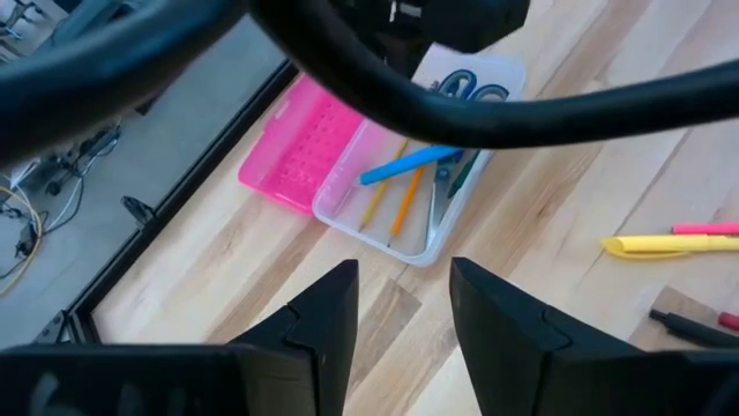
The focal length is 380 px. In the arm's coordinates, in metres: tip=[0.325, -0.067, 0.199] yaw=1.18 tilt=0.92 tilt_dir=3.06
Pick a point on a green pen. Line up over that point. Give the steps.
Green pen: at (463, 175)
Going straight down, the gripper lands at: (489, 363)
Offset right in the image ≈ 0.002 m
Offset up in the image ≈ 0.164 m
Image right, in the arm's axes = (cos(yaw), sin(yaw)) = (cos(1.18), sin(1.18)) = (0.381, 0.925)
Image up, in the arm's axes = (-sin(yaw), cos(yaw)) = (-0.925, 0.381)
Move = offset right · image right + offset up · image up = 0.002 · (0.381, 0.925) + 0.164 · (-0.925, 0.381) = (-0.151, 0.064) m
Goal = tip + move = (0.325, -0.067) + (-0.151, 0.064) = (0.174, -0.003) m
Distance to move = √((-0.151)² + 0.064²) = 0.164 m
Lined up before moving (within 0.02 m)? 0.164 ≥ 0.02, so no
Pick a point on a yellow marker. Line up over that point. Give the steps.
Yellow marker: at (644, 247)
Going straight down, the gripper lands at: (489, 363)
Offset right in the image ≈ 0.119 m
Offset up in the image ≈ 0.068 m
Image right, in the arm's axes = (cos(yaw), sin(yaw)) = (cos(1.18), sin(1.18)) = (0.381, 0.925)
Image up, in the arm's axes = (-sin(yaw), cos(yaw)) = (-0.925, 0.381)
Move = offset right · image right + offset up · image up = 0.119 · (0.381, 0.925) + 0.068 · (-0.925, 0.381) = (-0.018, 0.136) m
Goal = tip + move = (0.325, -0.067) + (-0.018, 0.136) = (0.307, 0.069) m
Distance to move = √((-0.018)² + 0.136²) = 0.137 m
Lined up before moving (within 0.02 m)? 0.137 ≥ 0.02, so no
